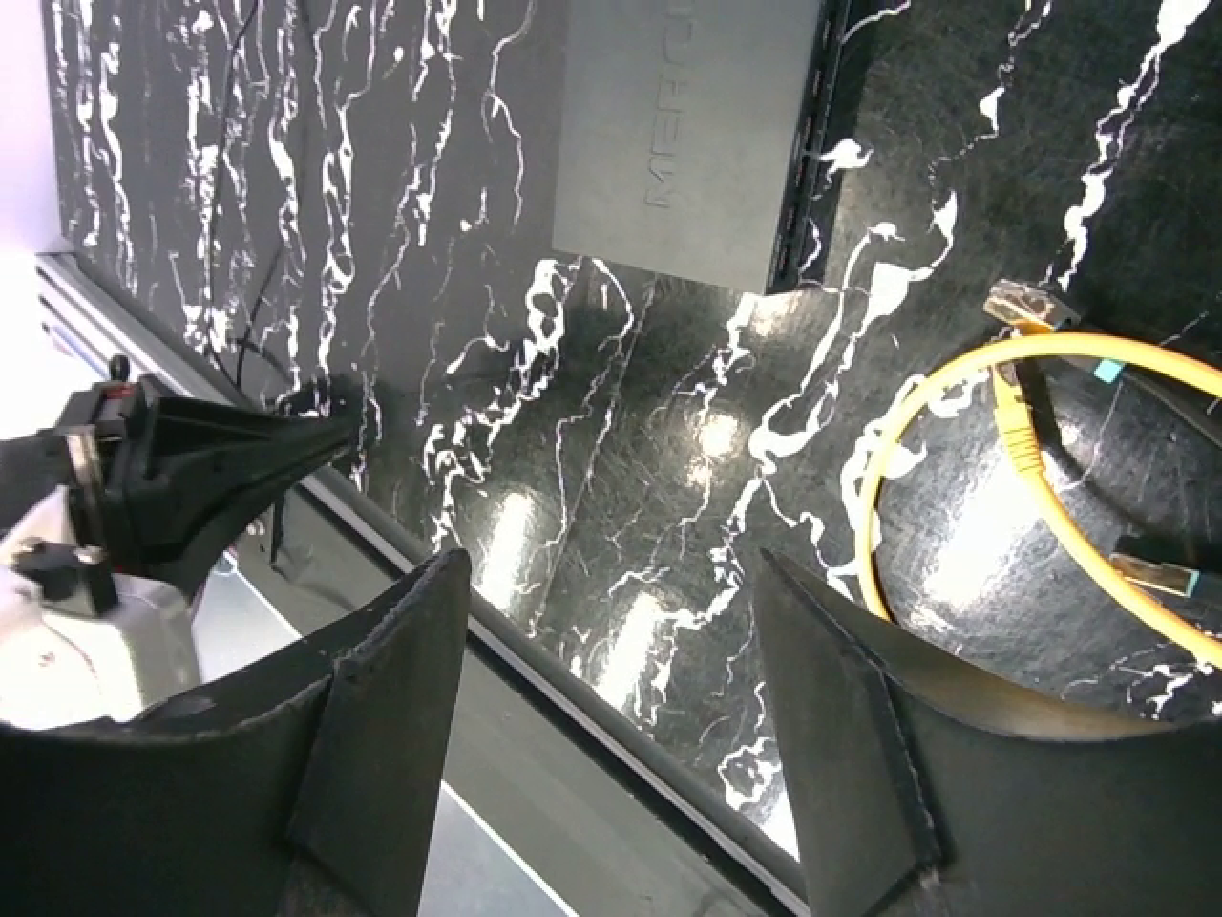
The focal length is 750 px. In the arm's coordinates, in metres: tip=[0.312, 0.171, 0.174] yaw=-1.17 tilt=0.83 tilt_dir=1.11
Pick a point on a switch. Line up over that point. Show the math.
Switch: at (688, 134)
Going straight down, the gripper lands at: (871, 419)
Error right in the picture: about -0.063 m
Error up in the picture: about 0.100 m
Picture right, in the arm's axes = (cos(yaw), sin(yaw)) = (cos(-1.17), sin(-1.17)) = (0.390, -0.921)
Picture up, in the arm's axes = (-sin(yaw), cos(yaw)) = (0.921, 0.390)
Move = error right * picture right + error up * picture up = -0.063 * (0.390, -0.921) + 0.100 * (0.921, 0.390) = (0.068, 0.097) m
Target = tip + move = (0.312, 0.171) + (0.068, 0.097) = (0.380, 0.268) m
Length of the move = sqrt(0.068^2 + 0.097^2) = 0.118 m
Lined up already (within 0.02 m)? 0.118 >= 0.02, so no
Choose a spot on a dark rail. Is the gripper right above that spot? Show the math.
Dark rail: at (573, 707)
Going straight down, the gripper lands at: (871, 419)
Error right in the picture: about -0.158 m
Error up in the picture: about -0.188 m
Picture right, in the arm's axes = (cos(yaw), sin(yaw)) = (cos(-1.17), sin(-1.17)) = (0.390, -0.921)
Picture up, in the arm's axes = (-sin(yaw), cos(yaw)) = (0.921, 0.390)
Move = error right * picture right + error up * picture up = -0.158 * (0.390, -0.921) + (-0.188) * (0.921, 0.390) = (-0.235, 0.072) m
Target = tip + move = (0.312, 0.171) + (-0.235, 0.072) = (0.077, 0.243) m
Length of the move = sqrt((-0.235)^2 + 0.072^2) = 0.246 m
Lined up (within 0.02 m)? 0.246 >= 0.02, so no
